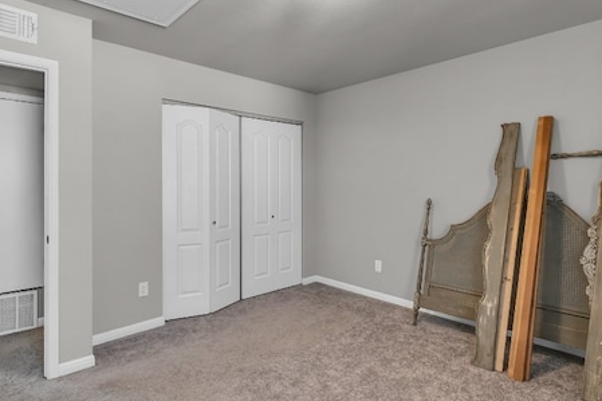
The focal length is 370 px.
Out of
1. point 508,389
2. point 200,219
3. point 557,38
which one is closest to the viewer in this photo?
point 508,389

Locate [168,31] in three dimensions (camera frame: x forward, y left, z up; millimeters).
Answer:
(2725, 1012, 1287)

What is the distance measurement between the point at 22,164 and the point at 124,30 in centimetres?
161

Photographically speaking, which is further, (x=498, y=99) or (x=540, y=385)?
(x=498, y=99)

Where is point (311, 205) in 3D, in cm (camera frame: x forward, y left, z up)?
(476, -13, -7)

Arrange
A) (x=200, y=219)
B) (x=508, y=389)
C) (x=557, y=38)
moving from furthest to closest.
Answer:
(x=200, y=219) > (x=557, y=38) > (x=508, y=389)

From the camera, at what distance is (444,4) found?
239 centimetres

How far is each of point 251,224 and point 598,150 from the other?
3.14m

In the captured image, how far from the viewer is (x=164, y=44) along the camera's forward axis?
118 inches

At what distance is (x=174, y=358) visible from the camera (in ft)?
8.86

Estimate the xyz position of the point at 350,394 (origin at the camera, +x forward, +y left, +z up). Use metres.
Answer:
(2.28, -0.30, -1.19)

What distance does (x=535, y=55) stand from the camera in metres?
2.99

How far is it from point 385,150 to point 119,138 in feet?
8.65

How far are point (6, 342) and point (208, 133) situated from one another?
96.8 inches

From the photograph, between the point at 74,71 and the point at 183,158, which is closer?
the point at 74,71

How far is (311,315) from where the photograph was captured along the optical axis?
3.61 metres

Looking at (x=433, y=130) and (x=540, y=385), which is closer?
(x=540, y=385)

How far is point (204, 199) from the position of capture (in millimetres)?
3621

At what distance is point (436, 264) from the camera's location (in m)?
3.46

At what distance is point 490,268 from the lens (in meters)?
2.85

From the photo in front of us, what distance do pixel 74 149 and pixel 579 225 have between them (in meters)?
3.63

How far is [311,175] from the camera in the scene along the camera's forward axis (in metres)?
4.75

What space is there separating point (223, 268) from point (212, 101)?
5.69ft
